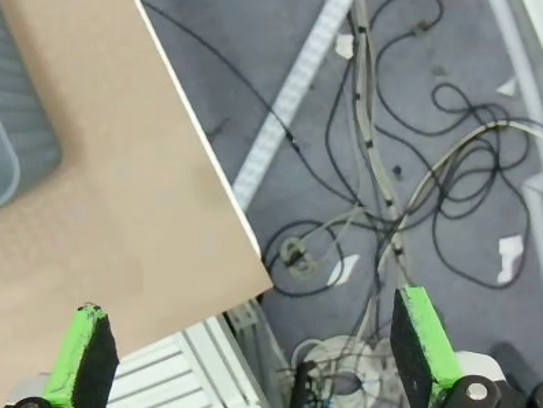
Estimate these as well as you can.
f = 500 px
Which is the far one, the spot at (x=497, y=303) or the spot at (x=8, y=284)?
The spot at (x=497, y=303).
2 metres — is the spot at (x=346, y=253) closer than that to the camera?
Yes
What depth would a depth sensor at the camera report for the spot at (x=531, y=234)? Roughly is fine.
It's roughly 1.5 metres from the lens.
